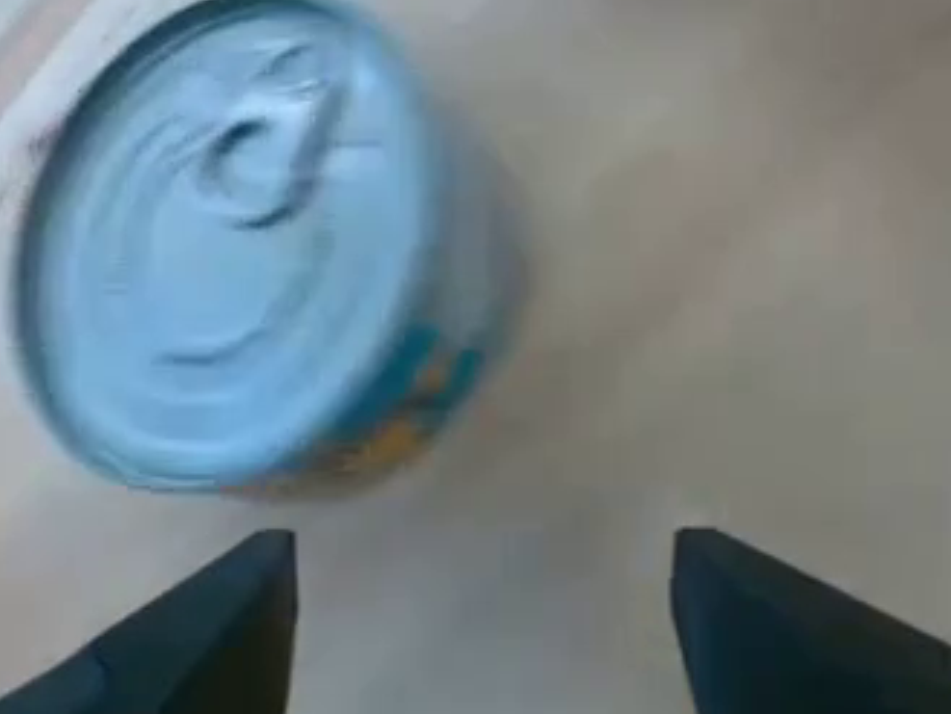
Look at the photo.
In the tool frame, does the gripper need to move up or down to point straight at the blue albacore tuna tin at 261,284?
Up
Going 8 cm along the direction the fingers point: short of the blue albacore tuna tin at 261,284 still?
No
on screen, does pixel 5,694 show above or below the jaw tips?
Below
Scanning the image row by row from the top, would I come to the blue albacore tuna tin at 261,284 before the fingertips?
Yes
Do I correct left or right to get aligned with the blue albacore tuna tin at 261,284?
Left
